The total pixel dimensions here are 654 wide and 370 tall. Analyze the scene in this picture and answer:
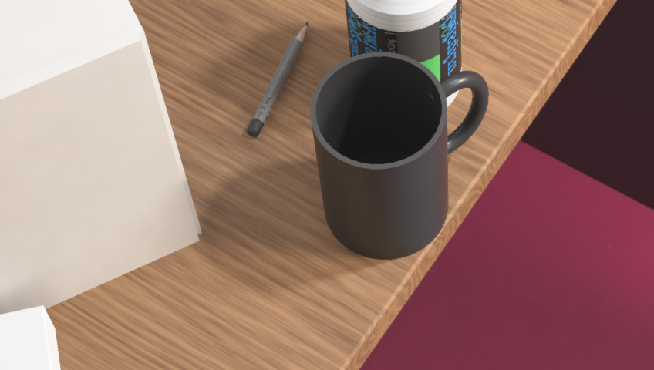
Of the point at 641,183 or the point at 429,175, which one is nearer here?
the point at 429,175

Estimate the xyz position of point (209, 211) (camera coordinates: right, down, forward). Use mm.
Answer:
(-72, 16, 1053)

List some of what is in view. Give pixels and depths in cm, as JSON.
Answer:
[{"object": "pen", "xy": [277, 83], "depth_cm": 108.5}]

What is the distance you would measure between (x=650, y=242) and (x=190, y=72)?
980 mm

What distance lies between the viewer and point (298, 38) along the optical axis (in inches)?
43.34

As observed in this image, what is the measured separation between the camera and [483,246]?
1.970m

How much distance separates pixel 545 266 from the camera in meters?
1.952

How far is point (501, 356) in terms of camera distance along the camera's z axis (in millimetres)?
1903

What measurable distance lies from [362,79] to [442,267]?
0.994 meters

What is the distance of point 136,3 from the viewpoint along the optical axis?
1.132 m

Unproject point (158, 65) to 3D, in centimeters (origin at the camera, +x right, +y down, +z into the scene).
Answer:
(-10.9, -7.7, 110.7)

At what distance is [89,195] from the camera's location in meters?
0.946

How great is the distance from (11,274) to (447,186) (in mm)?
260

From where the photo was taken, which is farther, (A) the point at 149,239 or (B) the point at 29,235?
(A) the point at 149,239

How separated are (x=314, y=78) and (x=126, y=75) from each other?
0.243 metres

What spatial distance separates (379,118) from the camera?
1.025 metres

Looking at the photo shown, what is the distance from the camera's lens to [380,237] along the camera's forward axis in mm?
1002

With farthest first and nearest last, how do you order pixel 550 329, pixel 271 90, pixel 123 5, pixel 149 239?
pixel 550 329, pixel 271 90, pixel 149 239, pixel 123 5
